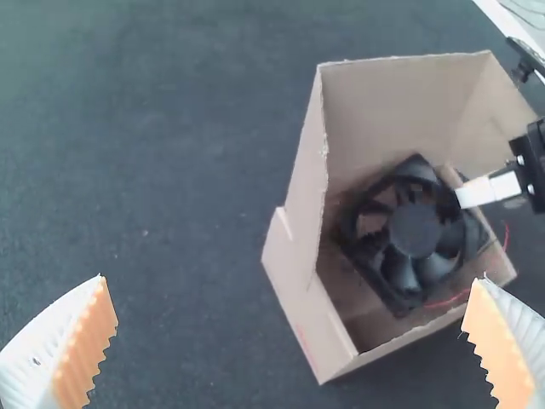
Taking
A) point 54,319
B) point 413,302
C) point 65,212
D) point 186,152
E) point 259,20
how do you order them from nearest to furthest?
point 54,319
point 413,302
point 65,212
point 186,152
point 259,20

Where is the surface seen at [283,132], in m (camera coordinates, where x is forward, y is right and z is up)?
(0.516, -0.012, 0.089)

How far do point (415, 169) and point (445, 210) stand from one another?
0.137 ft

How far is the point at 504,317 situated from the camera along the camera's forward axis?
104 millimetres

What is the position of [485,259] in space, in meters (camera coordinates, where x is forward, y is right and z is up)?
(0.409, 0.181, -0.044)

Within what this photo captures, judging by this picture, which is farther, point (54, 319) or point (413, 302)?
point (413, 302)

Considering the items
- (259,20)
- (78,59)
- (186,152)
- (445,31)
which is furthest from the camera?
(445,31)

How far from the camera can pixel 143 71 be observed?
0.52 m

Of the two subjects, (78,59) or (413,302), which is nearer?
(413,302)

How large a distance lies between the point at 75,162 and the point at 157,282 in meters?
0.16

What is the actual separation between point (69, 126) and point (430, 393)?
18.22 inches

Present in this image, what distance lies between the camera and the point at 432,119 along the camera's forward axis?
35.5cm

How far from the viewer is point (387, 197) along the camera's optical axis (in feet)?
1.28

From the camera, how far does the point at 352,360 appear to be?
313mm

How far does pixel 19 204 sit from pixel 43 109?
0.428 feet

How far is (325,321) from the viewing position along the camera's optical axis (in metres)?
0.33

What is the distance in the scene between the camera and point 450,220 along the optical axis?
35.9cm

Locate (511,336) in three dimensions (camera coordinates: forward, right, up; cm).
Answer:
(9.8, 5.2, -3.0)

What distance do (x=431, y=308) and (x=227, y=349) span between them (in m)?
0.20

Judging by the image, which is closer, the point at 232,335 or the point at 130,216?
the point at 232,335

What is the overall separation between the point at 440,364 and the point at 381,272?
0.422ft

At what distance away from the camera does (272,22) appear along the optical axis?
2.047 feet

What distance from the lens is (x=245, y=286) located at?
0.41m
